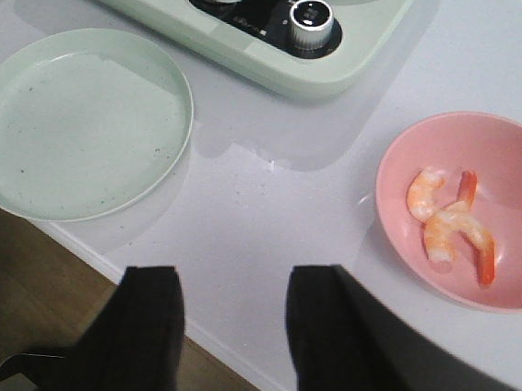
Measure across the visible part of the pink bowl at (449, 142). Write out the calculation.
Real size ~ 12.5 cm
Opposite edges: (449, 112), (449, 295)
Size in the image = 295 - 112 = 183 px
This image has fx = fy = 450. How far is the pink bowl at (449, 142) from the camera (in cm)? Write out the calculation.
Depth = focal length * real size / size in the image = 450 * 12.5 / 183 = 30.7 cm
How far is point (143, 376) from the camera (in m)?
0.074
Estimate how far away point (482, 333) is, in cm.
31.3
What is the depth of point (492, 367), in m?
0.302
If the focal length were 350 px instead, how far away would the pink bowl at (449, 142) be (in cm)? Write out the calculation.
Depth = focal length * real size / size in the image = 350 * 12.5 / 183 = 23.9 cm
